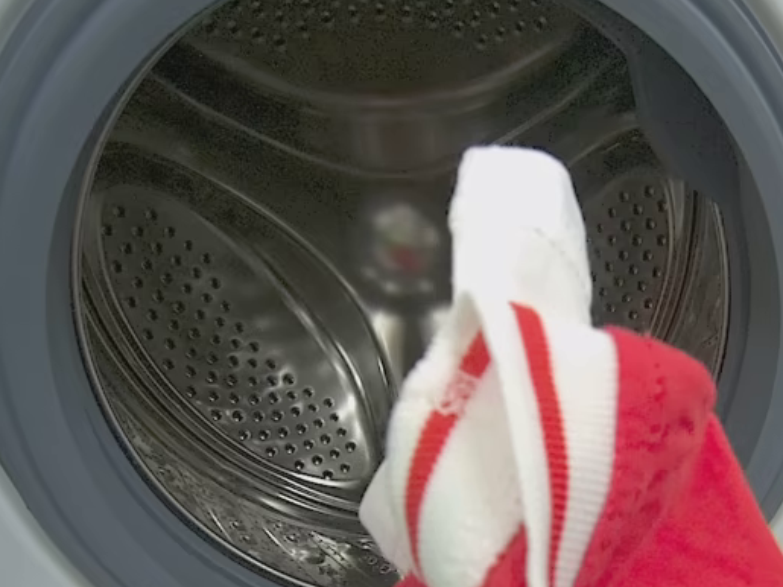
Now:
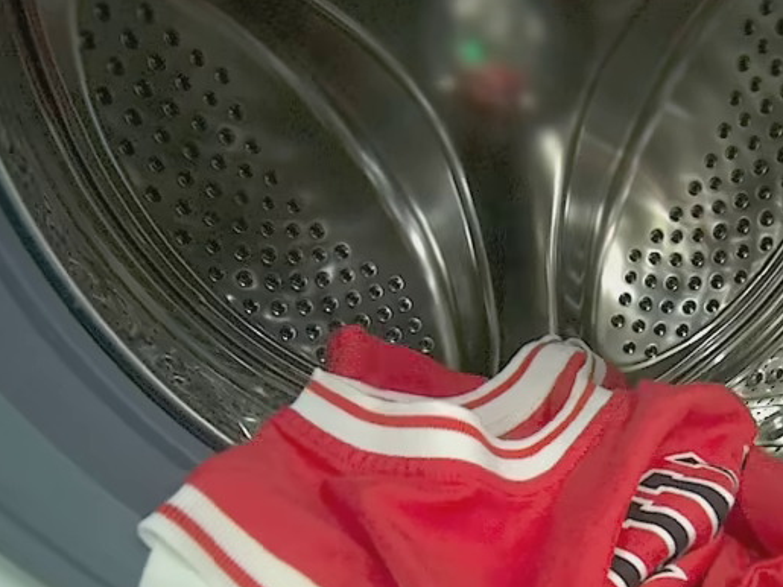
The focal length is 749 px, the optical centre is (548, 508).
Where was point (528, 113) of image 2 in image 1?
[425, 293]
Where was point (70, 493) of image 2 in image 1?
[140, 571]
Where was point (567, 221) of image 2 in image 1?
hidden
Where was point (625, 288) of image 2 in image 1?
hidden
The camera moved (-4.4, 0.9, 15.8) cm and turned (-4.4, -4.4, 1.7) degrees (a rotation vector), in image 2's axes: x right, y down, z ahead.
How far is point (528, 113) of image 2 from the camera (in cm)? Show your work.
Match in image 1: (425, 293)
Lens distortion: small
With the camera's turn undone = (425, 293) rotated by (4.4, 4.4, -1.7) degrees = (474, 235)
Disparity in y = 235 - 113 = 122 px
Pixels from centre = 235 - 508 = -273 px
Depth = (focal length * move down - pixels from centre * move ahead) / disparity = (749 * 0.9 - (-273) * 15.8) / 122 = (674.1 - (-4313.4)) / 122 = 4987.5 / 122 = 40.9 cm
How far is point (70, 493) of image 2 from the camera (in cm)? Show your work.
Match in image 1: (140, 571)
Lens distortion: small
With the camera's turn undone = (140, 571) rotated by (4.4, 4.4, -1.7) degrees = (214, 523)
Disparity in x = 214 - 70 = 144 px
Pixels from centre = 214 - 548 = -334 px
Depth = (focal length * move right - pixels from centre * move ahead) / disparity = (749 * (-4.4) - (-334) * 15.8) / 144 = (-3295.6 - (-5277.2)) / 144 = 1981.6 / 144 = 13.8 cm
